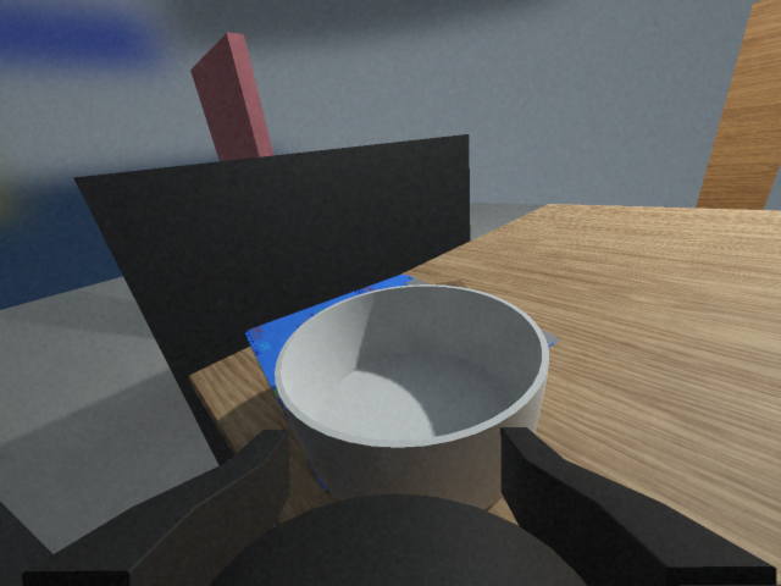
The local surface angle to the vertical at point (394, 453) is 0 degrees.
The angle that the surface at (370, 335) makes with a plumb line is 6 degrees.
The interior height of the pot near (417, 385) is 9 centimeters.
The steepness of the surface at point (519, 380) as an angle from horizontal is 83 degrees.
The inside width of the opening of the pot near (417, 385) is 22 centimeters.
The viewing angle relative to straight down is 66 degrees.
